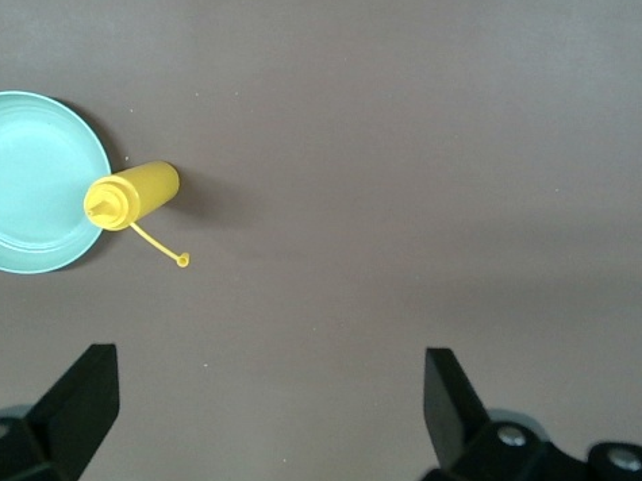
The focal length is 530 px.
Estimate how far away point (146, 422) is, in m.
0.619
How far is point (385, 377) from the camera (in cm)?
60.9
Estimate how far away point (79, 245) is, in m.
0.569
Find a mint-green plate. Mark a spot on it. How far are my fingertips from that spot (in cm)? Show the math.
Where the fingertips would meet: at (276, 358), depth ≈ 16.4 cm
Mint-green plate: at (16, 160), depth ≈ 57.4 cm
Forward = object depth - fingertip depth = 57.4 - 16.4 = 41.0 cm
Right of the fingertips ≈ -31.4 cm
Down from the fingertips ≈ -6.9 cm
Straight-line distance = √(forward² + right² + down²) = √(41.0² + (-31.4)² + (-6.9)²) = 52.1 cm
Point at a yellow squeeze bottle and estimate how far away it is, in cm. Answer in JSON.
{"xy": [125, 196], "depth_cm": 43.4}
